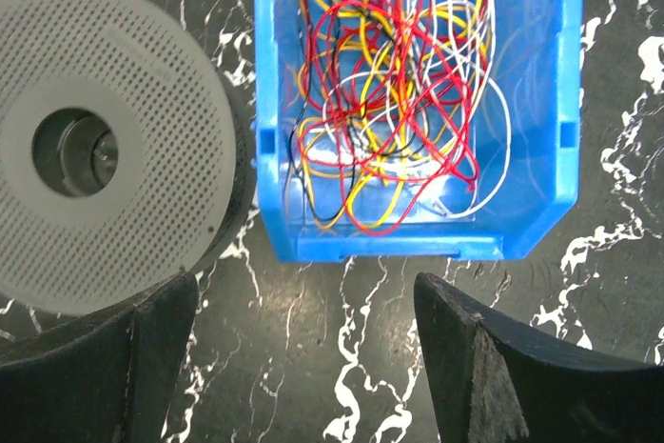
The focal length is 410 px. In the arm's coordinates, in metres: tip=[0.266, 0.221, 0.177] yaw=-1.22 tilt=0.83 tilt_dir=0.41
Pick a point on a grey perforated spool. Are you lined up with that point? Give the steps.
Grey perforated spool: at (36, 57)
Where the gripper would land if lowered straight down: (322, 253)
Offset right in the image ≈ -0.166 m
Offset up in the image ≈ 0.118 m
Image right, in the arm's axes = (cos(yaw), sin(yaw)) = (cos(-1.22), sin(-1.22)) = (0.344, -0.939)
Image up, in the arm's axes = (-sin(yaw), cos(yaw)) = (0.939, 0.344)
Move = offset right · image right + offset up · image up = -0.166 · (0.344, -0.939) + 0.118 · (0.939, 0.344) = (0.054, 0.196) m
New position = tip + move = (0.266, 0.221) + (0.054, 0.196) = (0.320, 0.417) m
Length of the move = √(0.054² + 0.196²) = 0.203 m
Lined up (within 0.02 m)? 0.203 ≥ 0.02, so no
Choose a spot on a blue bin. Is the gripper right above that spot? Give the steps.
Blue bin: at (537, 69)
Where the gripper would land if lowered straight down: (322, 253)
Offset right in the image ≈ 0.113 m
Offset up in the image ≈ 0.096 m
Image right, in the arm's axes = (cos(yaw), sin(yaw)) = (cos(-1.22), sin(-1.22)) = (0.344, -0.939)
Image up, in the arm's axes = (-sin(yaw), cos(yaw)) = (0.939, 0.344)
Move = offset right · image right + offset up · image up = 0.113 · (0.344, -0.939) + 0.096 · (0.939, 0.344) = (0.129, -0.073) m
New position = tip + move = (0.266, 0.221) + (0.129, -0.073) = (0.395, 0.148) m
Length of the move = √(0.129² + (-0.073)²) = 0.148 m
Lined up (within 0.02 m)? 0.148 ≥ 0.02, so no
